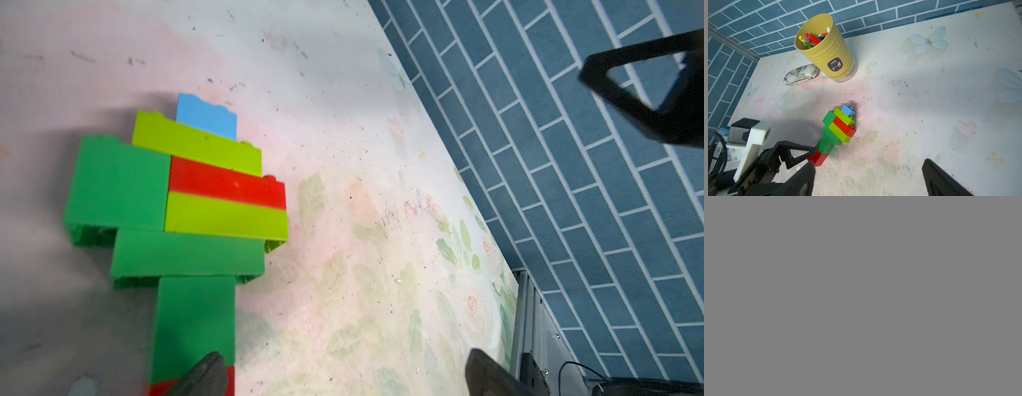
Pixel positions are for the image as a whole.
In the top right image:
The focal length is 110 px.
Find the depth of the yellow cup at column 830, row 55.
It's about 294 mm away.
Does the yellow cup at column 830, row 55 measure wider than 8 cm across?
Yes
